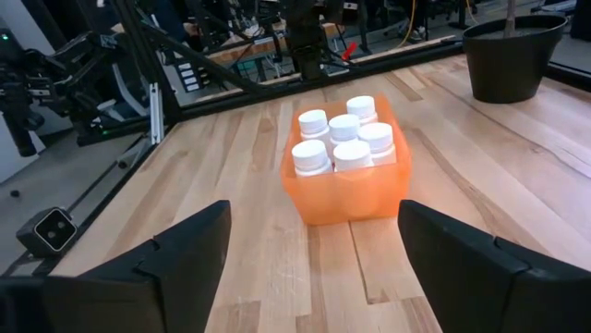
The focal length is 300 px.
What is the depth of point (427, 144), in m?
0.399
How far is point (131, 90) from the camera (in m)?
0.885
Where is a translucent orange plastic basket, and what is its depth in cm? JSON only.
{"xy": [355, 194], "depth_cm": 28.7}
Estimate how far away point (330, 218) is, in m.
0.308
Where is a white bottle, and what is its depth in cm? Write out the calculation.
Position in the image: (362, 103)
Opposite edges: (348, 113), (375, 108)
Span in the image = sqrt((375 - 348)^2 + (113 - 108)^2) = 27 px
Actual span: about 3.3 cm
Distance from the camera = focal length * actual span / span in the image = 300 * 3.3 / 27 = 36.7 cm
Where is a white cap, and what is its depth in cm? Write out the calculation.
Position in the image: (312, 118)
Opposite edges: (300, 124), (326, 118)
Span in the image = sqrt((326 - 300)^2 + (124 - 118)^2) = 27 px
Actual span: about 3.0 cm
Distance from the camera = focal length * actual span / span in the image = 300 * 3.0 / 27 = 33.3 cm
